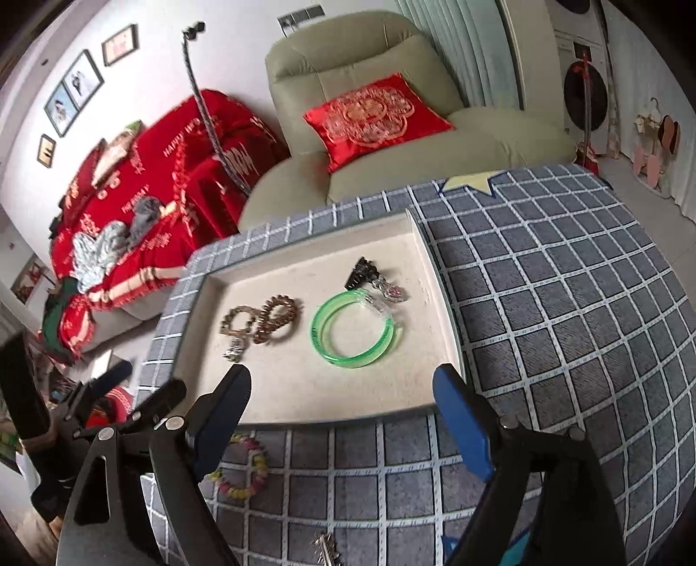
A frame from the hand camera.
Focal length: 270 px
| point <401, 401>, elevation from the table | 0 centimeters |
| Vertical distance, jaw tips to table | 9 centimeters |
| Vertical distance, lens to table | 20 centimeters |
